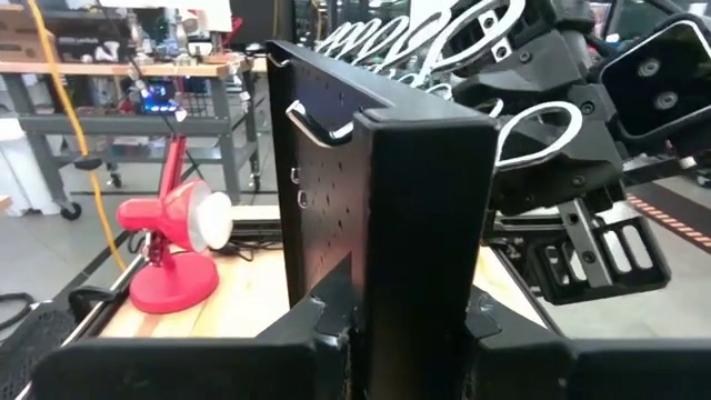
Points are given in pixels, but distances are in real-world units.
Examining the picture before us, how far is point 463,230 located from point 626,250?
0.543 ft

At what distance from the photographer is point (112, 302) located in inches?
21.46

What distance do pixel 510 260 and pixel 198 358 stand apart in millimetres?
759

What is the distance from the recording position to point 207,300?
0.565 meters

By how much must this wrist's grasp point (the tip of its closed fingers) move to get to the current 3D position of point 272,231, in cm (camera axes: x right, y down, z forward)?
(-18.0, 3.9, 59.9)

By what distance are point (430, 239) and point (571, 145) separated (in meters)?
0.139

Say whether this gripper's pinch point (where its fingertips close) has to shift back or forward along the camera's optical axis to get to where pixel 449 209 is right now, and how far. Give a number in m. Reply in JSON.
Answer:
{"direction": "back", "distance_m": 0.050}

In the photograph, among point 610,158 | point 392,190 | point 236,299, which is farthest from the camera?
point 236,299

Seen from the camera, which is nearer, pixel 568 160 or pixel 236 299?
pixel 568 160

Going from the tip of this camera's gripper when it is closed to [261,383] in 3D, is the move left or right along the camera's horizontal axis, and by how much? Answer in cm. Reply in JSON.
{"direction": "left", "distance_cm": 2.0}

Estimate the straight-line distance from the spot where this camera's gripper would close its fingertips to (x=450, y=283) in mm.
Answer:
46

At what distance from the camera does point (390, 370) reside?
6.9 cm

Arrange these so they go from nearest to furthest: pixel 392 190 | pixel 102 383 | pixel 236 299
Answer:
pixel 102 383, pixel 392 190, pixel 236 299

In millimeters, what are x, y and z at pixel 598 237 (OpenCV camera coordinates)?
(122, 18, 181)

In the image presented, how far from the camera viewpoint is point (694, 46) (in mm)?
165

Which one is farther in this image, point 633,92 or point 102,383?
point 633,92

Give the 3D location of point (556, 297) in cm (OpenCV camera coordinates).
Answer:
(10.7, 5.2, 19.4)

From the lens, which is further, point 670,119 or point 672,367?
point 670,119

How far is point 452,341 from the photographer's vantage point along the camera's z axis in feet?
0.218

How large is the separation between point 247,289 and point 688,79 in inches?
22.81

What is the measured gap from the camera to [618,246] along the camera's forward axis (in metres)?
0.183

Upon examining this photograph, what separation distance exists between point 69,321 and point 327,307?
658 mm

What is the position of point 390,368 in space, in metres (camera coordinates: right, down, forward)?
(0.006, 0.032, 0.069)

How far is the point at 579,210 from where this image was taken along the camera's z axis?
0.604ft

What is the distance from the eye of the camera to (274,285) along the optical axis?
0.602 metres

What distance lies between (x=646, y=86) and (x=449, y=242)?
0.187 m

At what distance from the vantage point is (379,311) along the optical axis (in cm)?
6.4
